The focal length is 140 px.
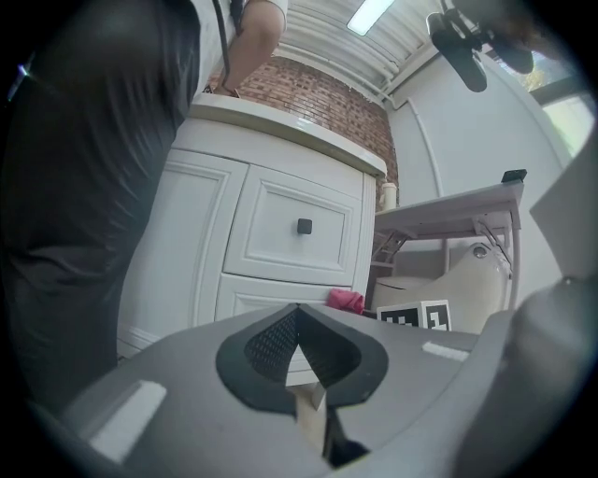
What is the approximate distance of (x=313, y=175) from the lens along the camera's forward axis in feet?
1.017

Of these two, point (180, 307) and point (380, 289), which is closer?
point (180, 307)

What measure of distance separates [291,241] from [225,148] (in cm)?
24.2

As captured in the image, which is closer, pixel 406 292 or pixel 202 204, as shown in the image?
pixel 202 204

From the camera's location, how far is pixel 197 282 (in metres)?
0.216

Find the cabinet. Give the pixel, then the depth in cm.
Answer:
(279, 233), 27.6 cm

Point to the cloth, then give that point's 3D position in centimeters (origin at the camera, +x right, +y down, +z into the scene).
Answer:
(346,300), at (9.5, 12.8, 26.3)

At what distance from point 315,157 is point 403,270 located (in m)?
1.046

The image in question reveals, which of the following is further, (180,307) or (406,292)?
(406,292)

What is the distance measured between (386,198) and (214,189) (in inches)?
29.38

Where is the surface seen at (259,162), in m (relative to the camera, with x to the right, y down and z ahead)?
(-0.084, -0.156, 0.271)

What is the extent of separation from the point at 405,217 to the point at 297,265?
22.24 inches

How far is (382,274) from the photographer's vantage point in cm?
87.3

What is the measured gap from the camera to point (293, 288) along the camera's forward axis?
272 mm

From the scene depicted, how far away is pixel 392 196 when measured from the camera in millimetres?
644

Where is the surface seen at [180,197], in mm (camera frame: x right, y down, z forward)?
(-227, -76, 219)

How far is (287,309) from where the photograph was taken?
96 millimetres

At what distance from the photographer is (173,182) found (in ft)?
0.702

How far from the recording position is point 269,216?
27.2cm
